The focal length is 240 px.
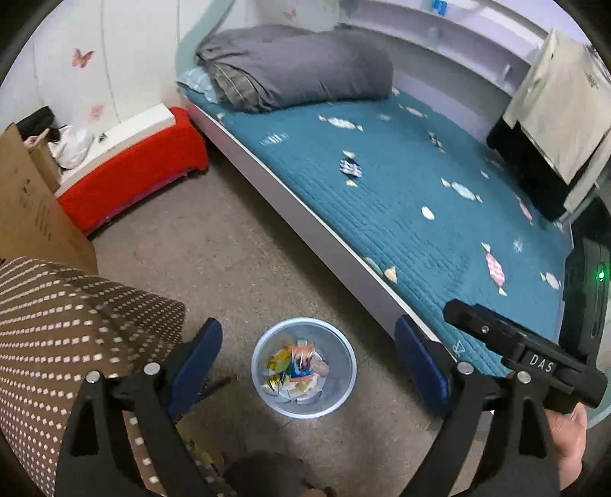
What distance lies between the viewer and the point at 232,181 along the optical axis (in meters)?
1.143

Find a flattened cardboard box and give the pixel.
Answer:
[26, 207]

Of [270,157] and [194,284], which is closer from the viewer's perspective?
[270,157]

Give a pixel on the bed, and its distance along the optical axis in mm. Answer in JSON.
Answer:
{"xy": [401, 198], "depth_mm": 580}

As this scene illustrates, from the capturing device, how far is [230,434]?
573 mm

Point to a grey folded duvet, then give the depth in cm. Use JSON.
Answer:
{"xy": [298, 65], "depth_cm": 66.8}

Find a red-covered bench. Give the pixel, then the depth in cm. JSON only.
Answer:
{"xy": [133, 172], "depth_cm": 81.2}

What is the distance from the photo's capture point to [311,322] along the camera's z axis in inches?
21.79

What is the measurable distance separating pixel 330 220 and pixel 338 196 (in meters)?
0.072

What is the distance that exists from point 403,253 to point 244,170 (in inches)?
23.19

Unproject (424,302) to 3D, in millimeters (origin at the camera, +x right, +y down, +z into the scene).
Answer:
(238, 95, 428)

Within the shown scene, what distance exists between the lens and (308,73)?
705mm

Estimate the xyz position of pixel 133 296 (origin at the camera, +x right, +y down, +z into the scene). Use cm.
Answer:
(-22.5, 5.3, 23.8)

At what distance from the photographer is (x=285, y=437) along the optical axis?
0.593 m

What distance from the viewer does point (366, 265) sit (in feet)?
1.615

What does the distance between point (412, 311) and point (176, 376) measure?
0.468m

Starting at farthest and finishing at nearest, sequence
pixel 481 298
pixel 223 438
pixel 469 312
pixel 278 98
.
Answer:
pixel 278 98, pixel 223 438, pixel 481 298, pixel 469 312

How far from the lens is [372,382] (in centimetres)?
72.1

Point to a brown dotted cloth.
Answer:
(69,325)

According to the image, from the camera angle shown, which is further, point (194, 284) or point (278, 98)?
point (194, 284)

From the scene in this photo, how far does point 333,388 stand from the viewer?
581 mm

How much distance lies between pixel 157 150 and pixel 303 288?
90.0cm

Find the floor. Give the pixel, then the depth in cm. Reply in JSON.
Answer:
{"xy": [244, 244], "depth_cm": 95.5}
